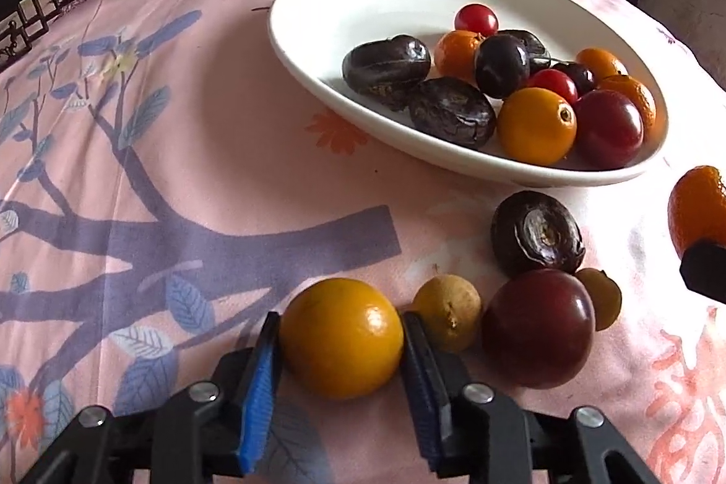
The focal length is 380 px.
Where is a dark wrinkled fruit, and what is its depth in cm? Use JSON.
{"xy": [536, 234], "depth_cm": 13.2}
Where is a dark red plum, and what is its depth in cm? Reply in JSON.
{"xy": [536, 327], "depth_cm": 9.9}
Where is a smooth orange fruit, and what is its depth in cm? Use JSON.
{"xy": [340, 338], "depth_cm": 9.6}
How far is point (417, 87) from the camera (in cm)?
15.9
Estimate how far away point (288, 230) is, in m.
0.151
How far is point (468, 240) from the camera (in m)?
0.148
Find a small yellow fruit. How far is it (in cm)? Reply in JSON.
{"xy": [447, 313], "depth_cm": 11.3}
